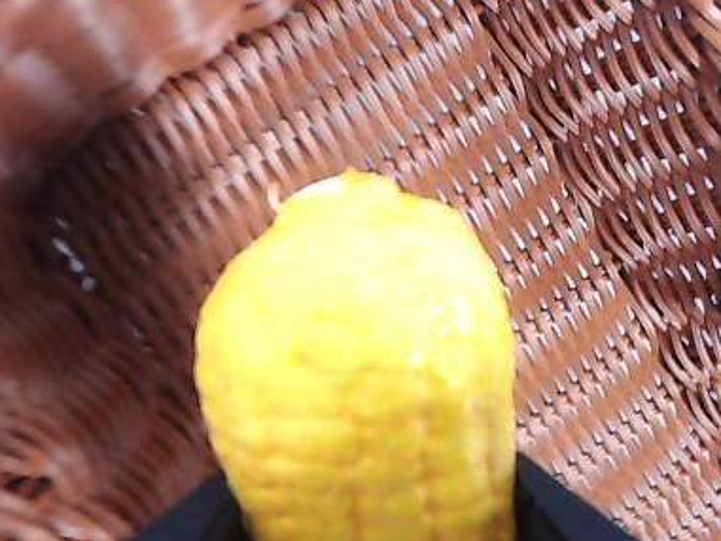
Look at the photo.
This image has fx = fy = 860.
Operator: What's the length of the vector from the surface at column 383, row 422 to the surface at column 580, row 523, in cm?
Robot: 3.7 centimetres.
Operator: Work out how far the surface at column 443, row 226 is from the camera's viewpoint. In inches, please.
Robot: 5.1 inches.
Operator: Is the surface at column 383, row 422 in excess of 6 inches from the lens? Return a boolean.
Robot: False
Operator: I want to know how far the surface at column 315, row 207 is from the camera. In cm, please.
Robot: 12.9 centimetres.
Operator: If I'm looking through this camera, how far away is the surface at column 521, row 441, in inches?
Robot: 10.5 inches.
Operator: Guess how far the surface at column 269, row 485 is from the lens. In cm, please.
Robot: 12.0 centimetres.
